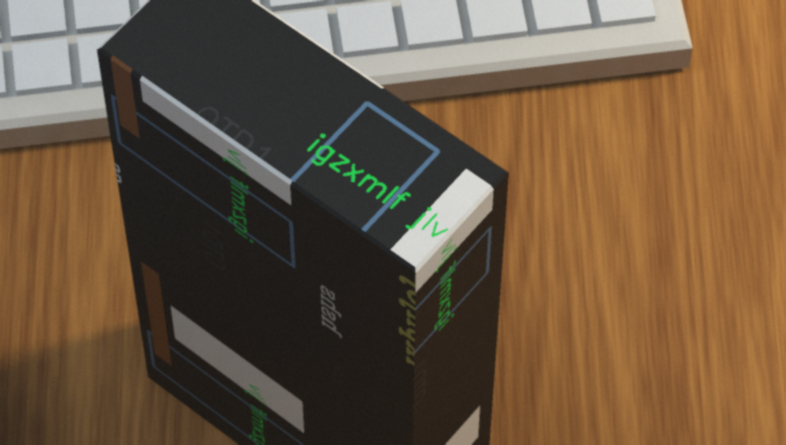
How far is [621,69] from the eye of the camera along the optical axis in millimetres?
829

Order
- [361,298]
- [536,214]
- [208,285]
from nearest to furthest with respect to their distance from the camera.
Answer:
[361,298], [208,285], [536,214]

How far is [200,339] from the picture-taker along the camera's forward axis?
73.3 centimetres

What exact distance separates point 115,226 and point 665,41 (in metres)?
0.169

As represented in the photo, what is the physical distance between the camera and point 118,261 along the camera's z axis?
80.2cm

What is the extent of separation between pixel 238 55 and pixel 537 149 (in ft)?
0.643

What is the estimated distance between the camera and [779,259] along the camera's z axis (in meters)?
0.803

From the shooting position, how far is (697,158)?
2.689 ft

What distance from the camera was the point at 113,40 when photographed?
64.4 centimetres

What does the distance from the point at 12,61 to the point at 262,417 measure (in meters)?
0.146

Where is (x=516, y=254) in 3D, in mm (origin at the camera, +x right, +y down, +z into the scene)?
(35, 9, 803)

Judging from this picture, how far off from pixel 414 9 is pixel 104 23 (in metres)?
0.091

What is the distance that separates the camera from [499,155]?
820mm

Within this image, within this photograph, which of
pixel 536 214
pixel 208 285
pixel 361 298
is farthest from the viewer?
pixel 536 214

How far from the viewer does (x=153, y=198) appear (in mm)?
685

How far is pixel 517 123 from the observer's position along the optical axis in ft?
2.709

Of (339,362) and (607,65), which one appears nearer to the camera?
(339,362)

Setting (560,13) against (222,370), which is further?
(560,13)

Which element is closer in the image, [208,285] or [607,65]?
[208,285]

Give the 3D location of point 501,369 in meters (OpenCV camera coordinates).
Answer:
(0.030, 0.041, 0.784)

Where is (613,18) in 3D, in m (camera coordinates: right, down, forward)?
(0.064, -0.060, 0.824)

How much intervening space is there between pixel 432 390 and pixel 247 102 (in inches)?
3.47

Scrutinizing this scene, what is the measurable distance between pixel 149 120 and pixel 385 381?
8.4 centimetres
